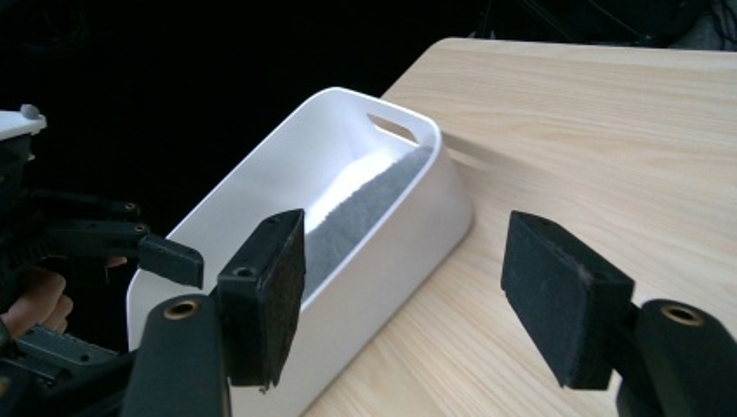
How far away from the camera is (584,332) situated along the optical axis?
7.0cm

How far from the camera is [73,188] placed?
0.875 metres

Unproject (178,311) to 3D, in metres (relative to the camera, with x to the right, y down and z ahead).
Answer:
(-0.033, 0.018, 0.066)

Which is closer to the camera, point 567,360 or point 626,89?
point 567,360

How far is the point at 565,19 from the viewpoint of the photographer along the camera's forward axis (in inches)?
46.90

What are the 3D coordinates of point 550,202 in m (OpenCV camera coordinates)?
(0.139, -0.004, 0.287)

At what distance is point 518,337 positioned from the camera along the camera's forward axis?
24.3cm

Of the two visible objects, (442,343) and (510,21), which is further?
(510,21)

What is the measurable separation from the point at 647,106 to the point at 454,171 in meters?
0.167

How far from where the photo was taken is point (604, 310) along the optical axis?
0.068 m

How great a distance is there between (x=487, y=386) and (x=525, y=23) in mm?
1342

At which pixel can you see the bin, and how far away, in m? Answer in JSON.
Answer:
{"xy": [400, 235], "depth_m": 0.247}

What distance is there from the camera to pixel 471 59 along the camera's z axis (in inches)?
17.63

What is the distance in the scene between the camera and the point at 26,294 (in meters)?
0.212

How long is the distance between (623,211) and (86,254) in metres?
0.338

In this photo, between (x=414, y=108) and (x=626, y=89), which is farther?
(x=414, y=108)

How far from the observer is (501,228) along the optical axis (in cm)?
29.6

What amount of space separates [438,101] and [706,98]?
0.233 meters
